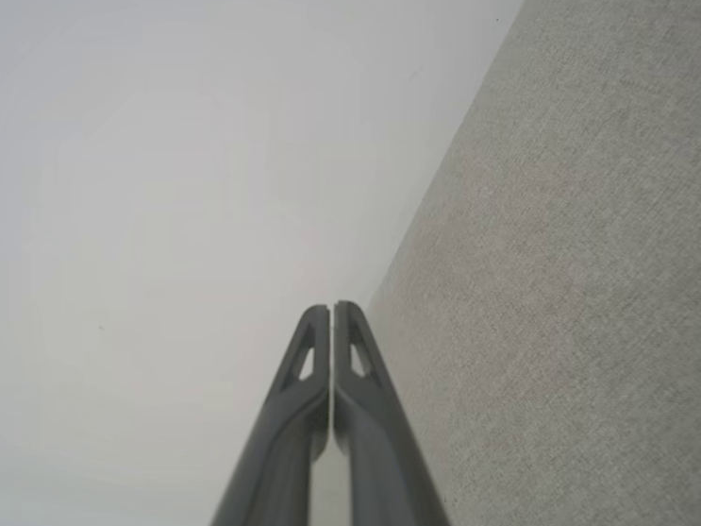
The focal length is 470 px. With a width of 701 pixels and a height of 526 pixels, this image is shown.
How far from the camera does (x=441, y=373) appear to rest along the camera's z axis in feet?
0.988

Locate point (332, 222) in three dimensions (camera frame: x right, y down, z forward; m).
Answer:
(-0.025, -0.055, 0.624)

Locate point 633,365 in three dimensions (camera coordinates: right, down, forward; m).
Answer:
(0.104, 0.038, 0.178)

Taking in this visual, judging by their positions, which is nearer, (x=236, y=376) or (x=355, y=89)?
(x=355, y=89)

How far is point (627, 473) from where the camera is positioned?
6.81 inches

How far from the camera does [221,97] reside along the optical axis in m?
0.517

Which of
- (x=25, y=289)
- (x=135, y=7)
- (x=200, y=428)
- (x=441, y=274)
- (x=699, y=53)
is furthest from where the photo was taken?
(x=200, y=428)

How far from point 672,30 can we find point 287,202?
1.503 feet

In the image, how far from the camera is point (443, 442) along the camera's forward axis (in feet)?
0.917

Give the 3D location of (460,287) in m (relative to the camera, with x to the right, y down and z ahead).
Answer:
(0.070, 0.015, 0.306)

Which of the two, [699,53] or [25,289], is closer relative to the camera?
[699,53]

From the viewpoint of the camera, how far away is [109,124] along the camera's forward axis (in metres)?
0.513

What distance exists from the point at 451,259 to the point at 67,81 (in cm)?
45.7

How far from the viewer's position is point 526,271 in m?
0.247

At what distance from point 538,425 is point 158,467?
812mm

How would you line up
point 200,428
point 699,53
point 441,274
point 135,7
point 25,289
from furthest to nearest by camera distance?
point 200,428
point 25,289
point 135,7
point 441,274
point 699,53

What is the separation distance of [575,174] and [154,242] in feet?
1.709

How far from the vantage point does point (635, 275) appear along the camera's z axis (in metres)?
0.186

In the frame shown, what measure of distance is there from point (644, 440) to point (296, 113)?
0.470m

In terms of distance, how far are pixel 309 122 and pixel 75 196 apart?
306 millimetres

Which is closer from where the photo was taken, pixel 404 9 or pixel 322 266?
pixel 404 9

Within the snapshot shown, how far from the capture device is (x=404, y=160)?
0.588 meters

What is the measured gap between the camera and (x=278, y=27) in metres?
0.486
